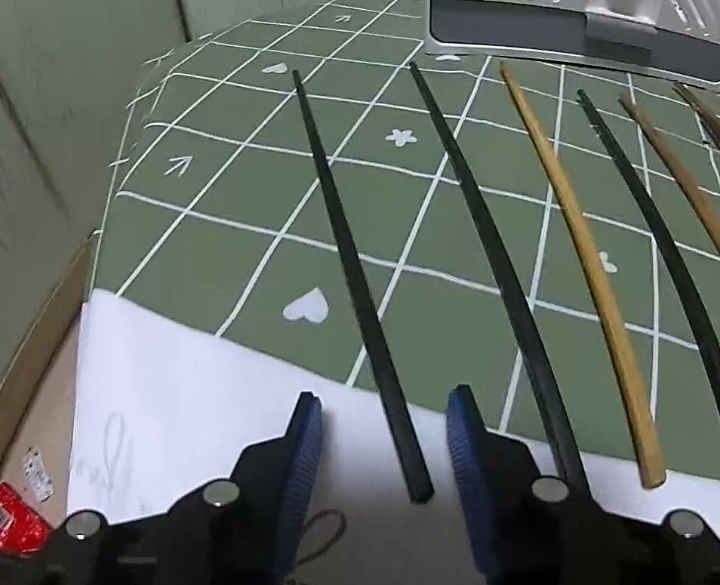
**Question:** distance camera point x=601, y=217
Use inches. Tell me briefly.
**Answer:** The depth of point x=601, y=217 is 6.9 inches.

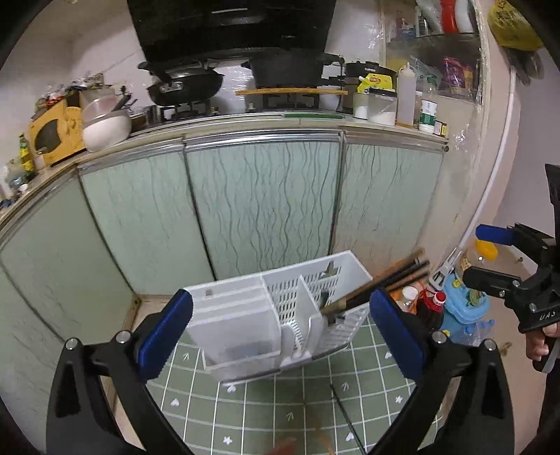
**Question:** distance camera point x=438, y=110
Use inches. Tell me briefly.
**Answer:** The depth of point x=438, y=110 is 21.8 inches.

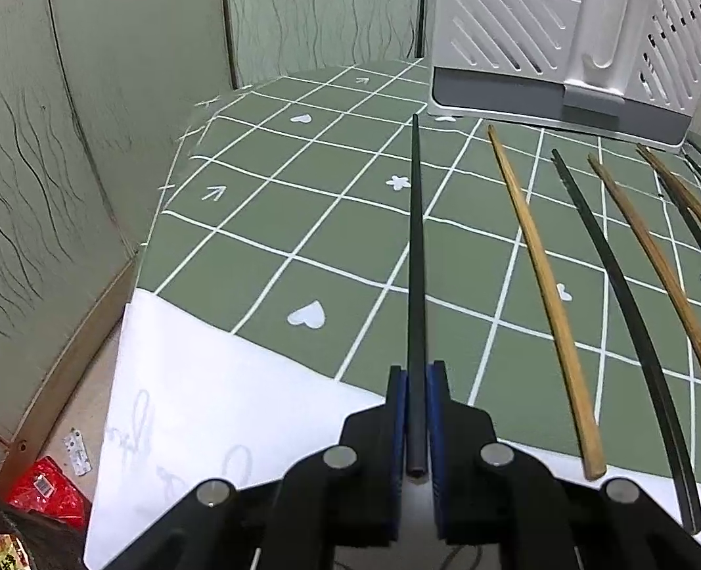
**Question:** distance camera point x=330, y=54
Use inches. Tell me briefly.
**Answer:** The depth of point x=330, y=54 is 30.0 inches.

